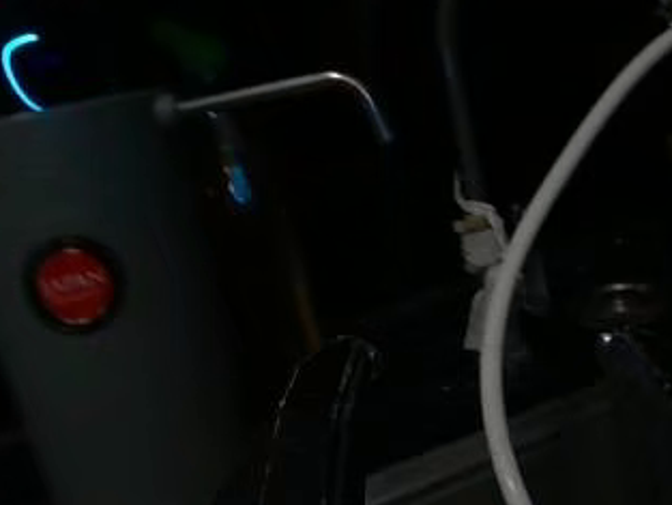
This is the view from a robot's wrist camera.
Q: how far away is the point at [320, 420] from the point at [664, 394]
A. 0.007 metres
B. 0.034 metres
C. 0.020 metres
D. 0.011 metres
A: B. 0.034 metres
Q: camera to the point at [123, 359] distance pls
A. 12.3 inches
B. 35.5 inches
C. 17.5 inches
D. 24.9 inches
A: C. 17.5 inches
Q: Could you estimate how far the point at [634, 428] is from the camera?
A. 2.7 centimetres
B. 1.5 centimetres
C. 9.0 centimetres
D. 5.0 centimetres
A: C. 9.0 centimetres
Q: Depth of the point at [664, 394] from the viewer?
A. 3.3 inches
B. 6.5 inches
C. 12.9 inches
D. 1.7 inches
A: A. 3.3 inches
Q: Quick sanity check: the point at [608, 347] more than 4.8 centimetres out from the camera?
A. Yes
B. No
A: A. Yes
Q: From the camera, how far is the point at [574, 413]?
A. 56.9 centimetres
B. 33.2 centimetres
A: A. 56.9 centimetres
